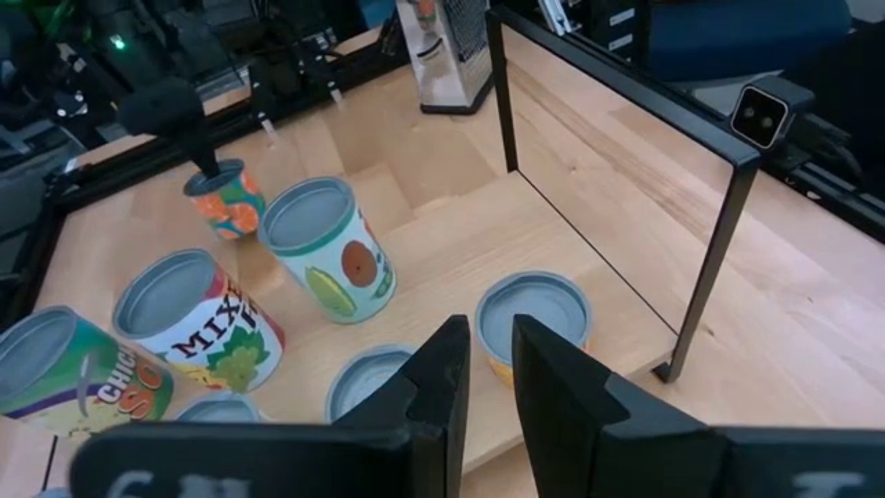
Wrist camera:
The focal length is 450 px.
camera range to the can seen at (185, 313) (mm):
251
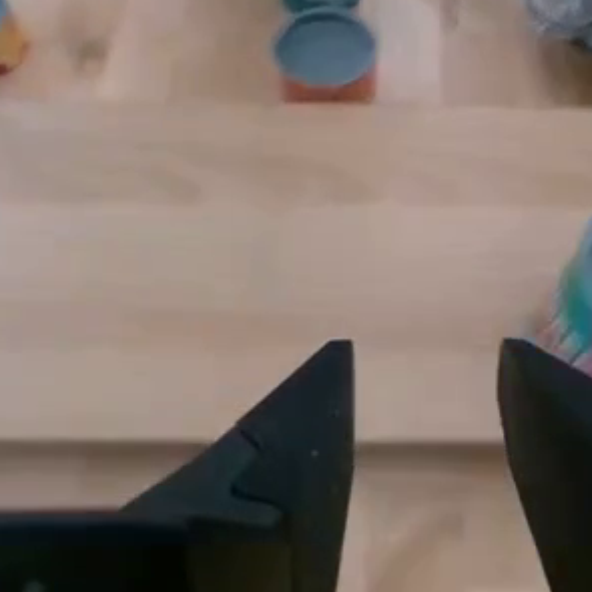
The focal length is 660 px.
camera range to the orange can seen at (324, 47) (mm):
398
